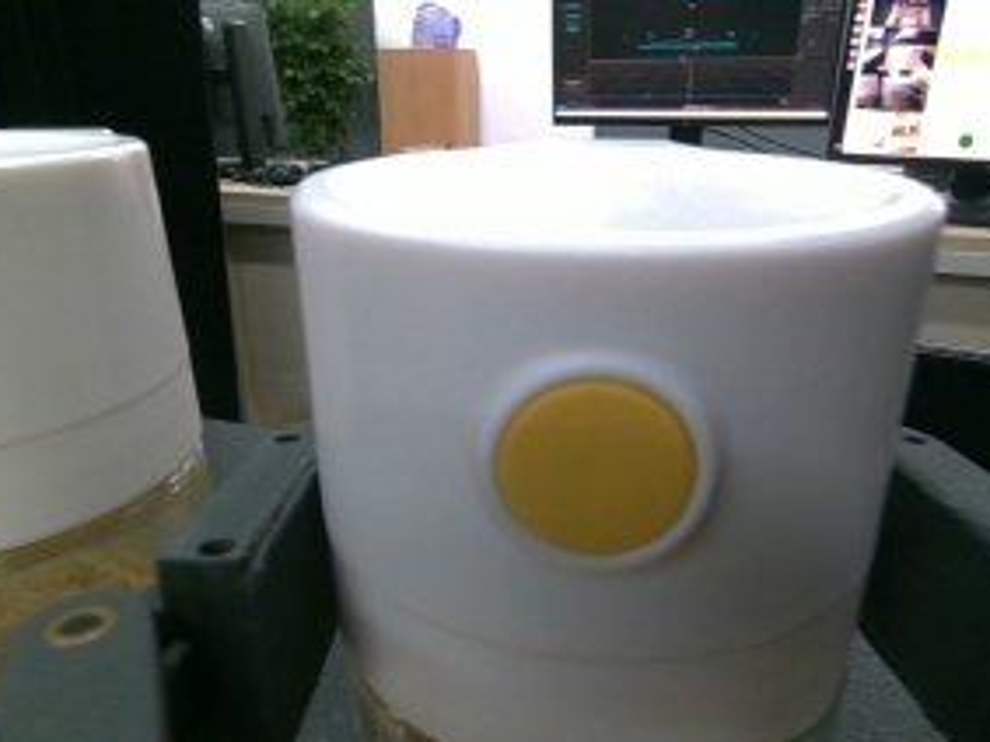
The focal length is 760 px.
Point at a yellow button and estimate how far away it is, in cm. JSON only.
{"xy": [592, 456], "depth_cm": 5.5}
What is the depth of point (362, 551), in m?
0.070
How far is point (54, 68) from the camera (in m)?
1.260
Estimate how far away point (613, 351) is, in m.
0.053
